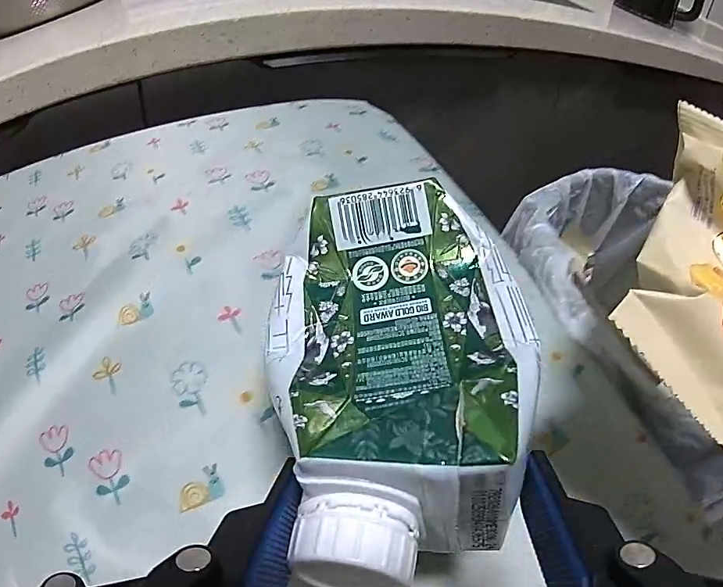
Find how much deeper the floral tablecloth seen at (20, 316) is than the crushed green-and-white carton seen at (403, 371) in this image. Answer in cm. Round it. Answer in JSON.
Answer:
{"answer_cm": 9}
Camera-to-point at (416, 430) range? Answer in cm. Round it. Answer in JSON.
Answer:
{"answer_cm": 11}
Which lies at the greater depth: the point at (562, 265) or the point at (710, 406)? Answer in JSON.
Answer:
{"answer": "point at (562, 265)"}
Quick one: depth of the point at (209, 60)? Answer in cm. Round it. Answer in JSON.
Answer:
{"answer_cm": 38}
